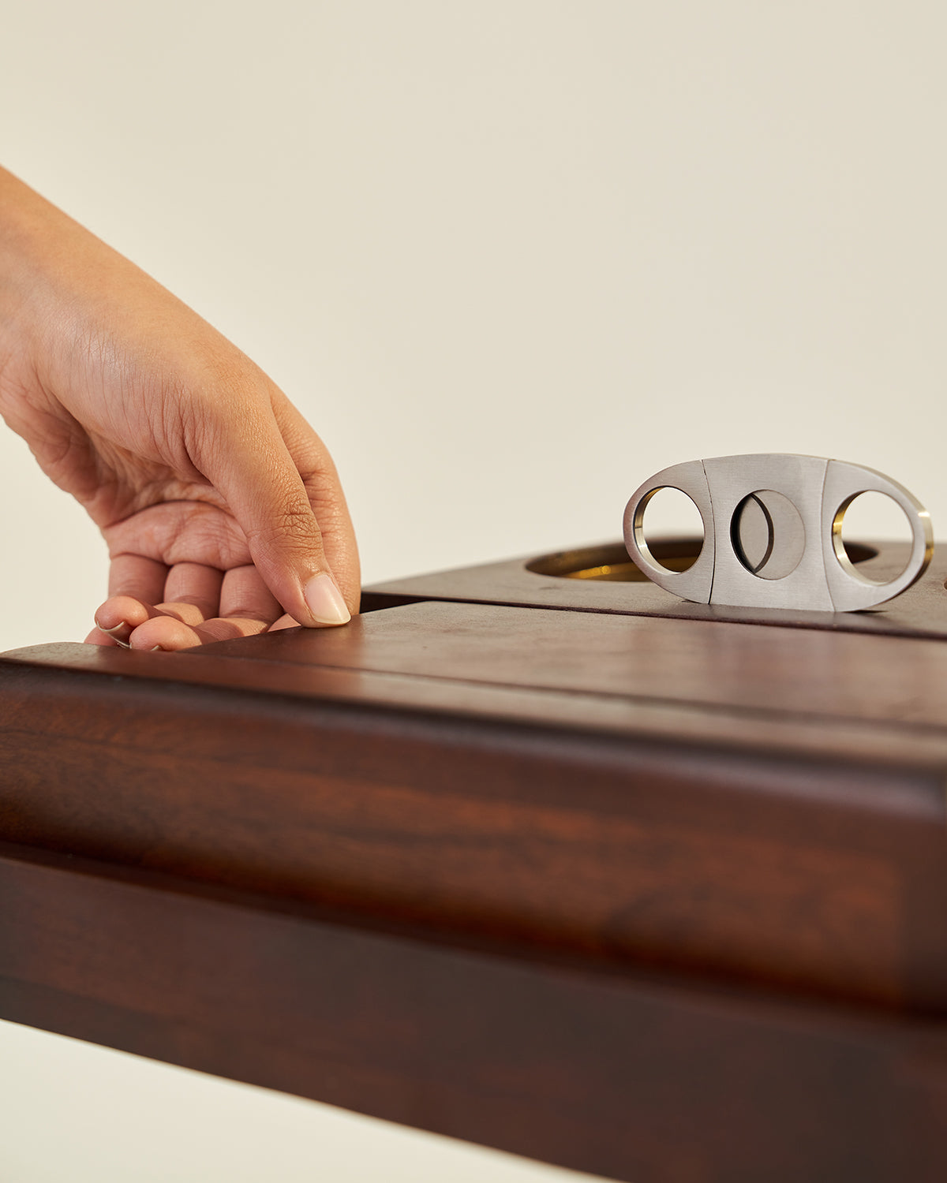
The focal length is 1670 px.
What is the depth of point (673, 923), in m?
0.355
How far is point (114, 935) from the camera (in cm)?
39.5
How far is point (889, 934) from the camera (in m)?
0.342
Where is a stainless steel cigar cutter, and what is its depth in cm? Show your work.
Location: (776, 534)
Endpoints: (625, 522), (933, 543)
Size in the image = sqrt((933 - 625)^2 + (543 - 522)^2) = 309 px
True size: about 8.6 cm
Distance = focal length * true size / size in the image = 1670 * 8.6 / 309 = 46.5 cm
